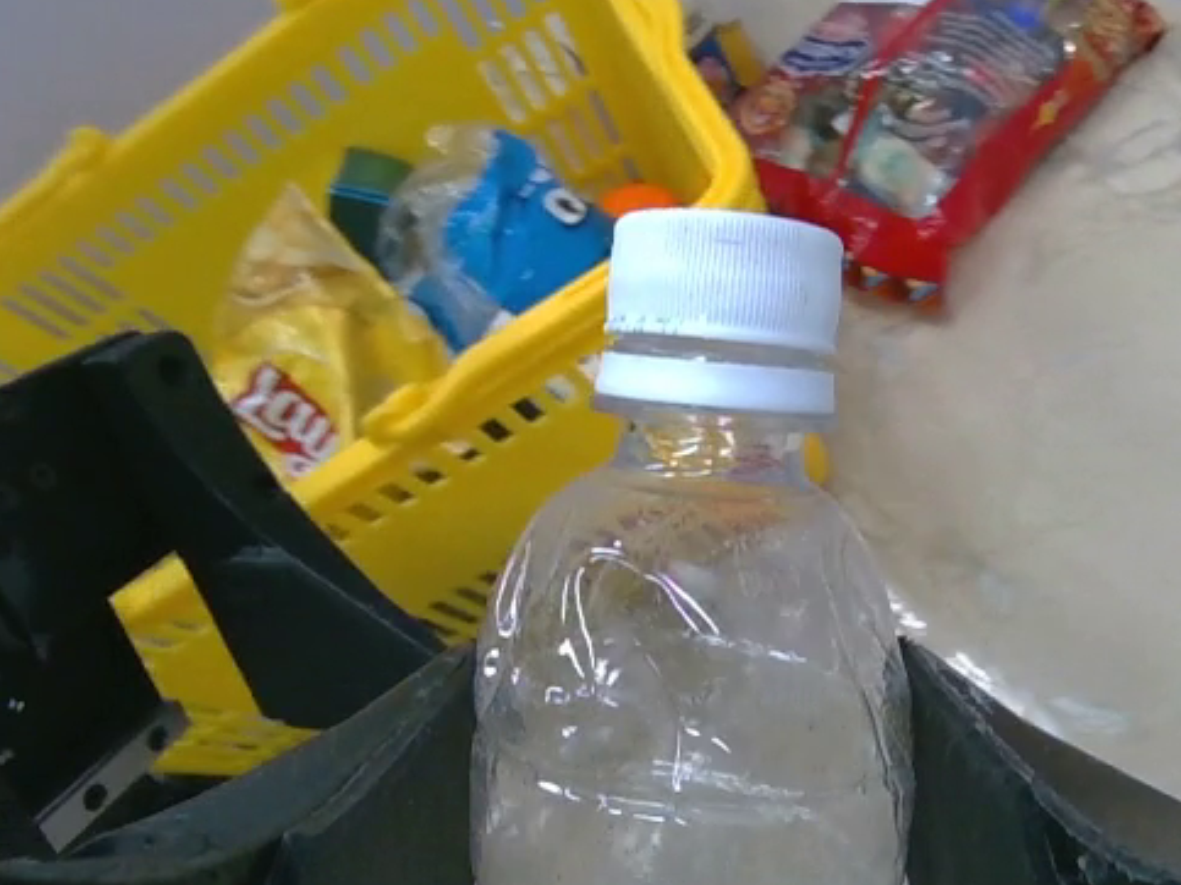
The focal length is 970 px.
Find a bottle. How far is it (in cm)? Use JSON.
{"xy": [695, 751], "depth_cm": 11.2}
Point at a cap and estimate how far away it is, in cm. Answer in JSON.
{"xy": [720, 287], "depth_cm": 11.7}
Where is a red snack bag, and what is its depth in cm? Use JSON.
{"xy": [952, 91], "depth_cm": 53.2}
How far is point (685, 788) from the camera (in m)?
0.112
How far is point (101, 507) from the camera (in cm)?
21.3
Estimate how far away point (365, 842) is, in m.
0.089
